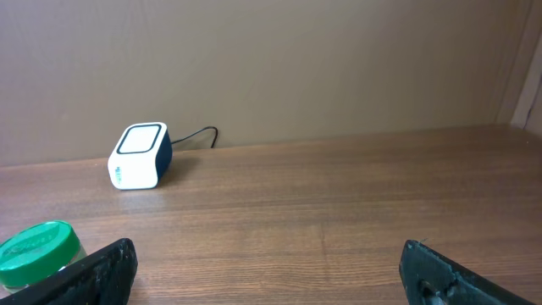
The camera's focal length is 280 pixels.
**The jar on the left side of the tool? (yes/no)**
yes

**Estimate how much forward motion is left before the fingertips draw level with the jar. I need it in mm. Number only.**
120

